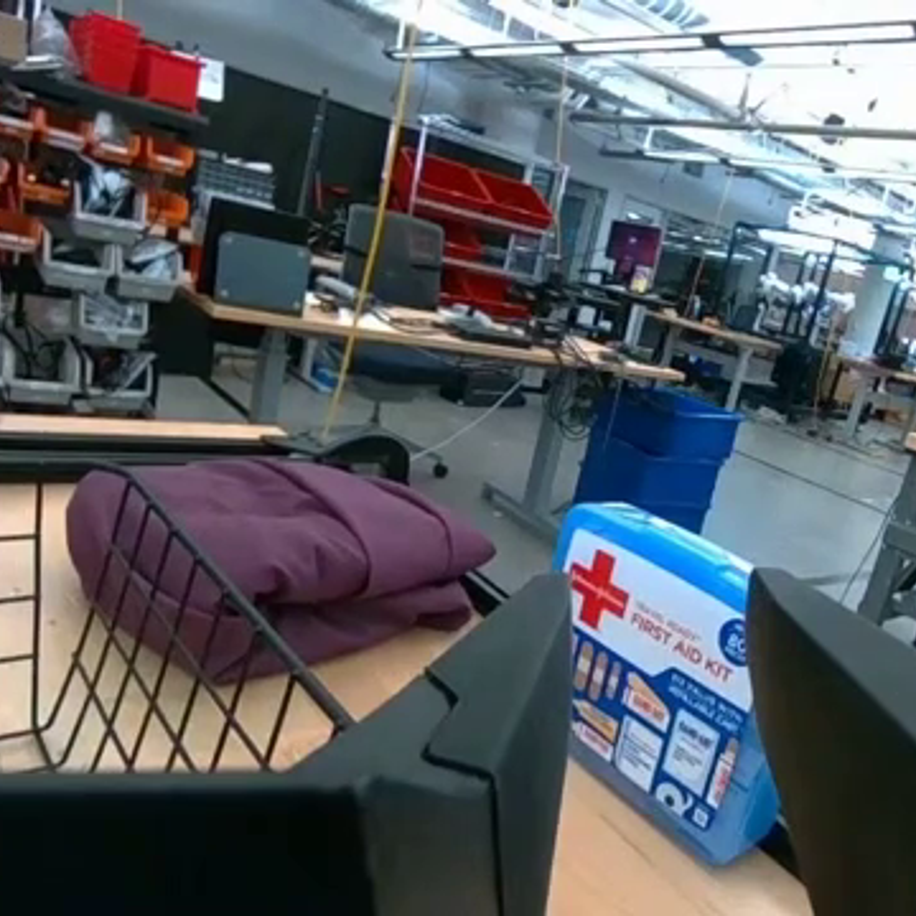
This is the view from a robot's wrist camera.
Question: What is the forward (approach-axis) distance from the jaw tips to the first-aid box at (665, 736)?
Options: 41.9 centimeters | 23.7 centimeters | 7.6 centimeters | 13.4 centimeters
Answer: 23.7 centimeters

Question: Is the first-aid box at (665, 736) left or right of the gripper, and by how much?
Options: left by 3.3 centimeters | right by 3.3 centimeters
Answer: right by 3.3 centimeters

